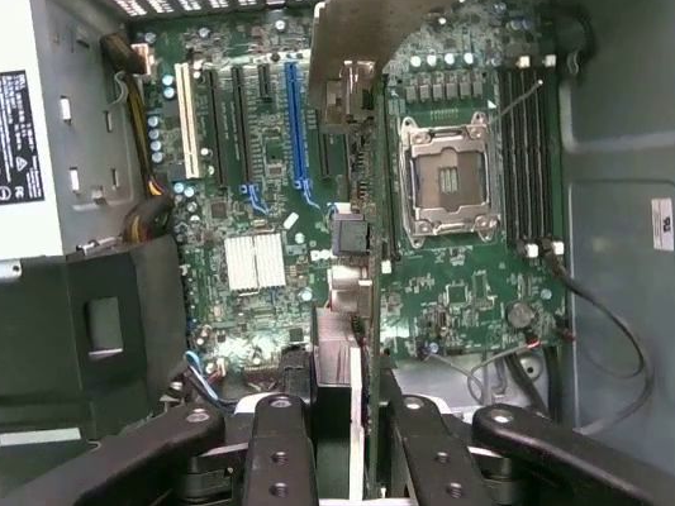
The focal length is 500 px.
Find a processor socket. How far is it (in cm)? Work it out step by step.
Location: (448, 176)
Endpoints: (444, 126), (452, 232)
Apparent size = sqrt((452 - 444)^2 + (232 - 126)^2) = 106 px
True size: about 8.3 cm
Distance from the camera = focal length * true size / apparent size = 500 * 8.3 / 106 = 39.2 cm
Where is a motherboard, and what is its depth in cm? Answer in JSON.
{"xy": [279, 195], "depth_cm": 39.3}
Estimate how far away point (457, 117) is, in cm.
39.0
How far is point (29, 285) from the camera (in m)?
0.250
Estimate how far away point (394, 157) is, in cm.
39.0
